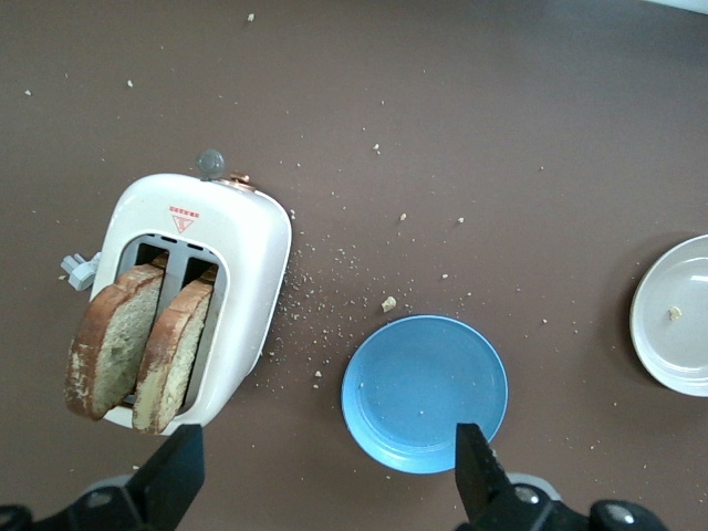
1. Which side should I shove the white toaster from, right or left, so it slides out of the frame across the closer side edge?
right
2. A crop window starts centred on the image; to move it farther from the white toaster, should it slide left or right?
right
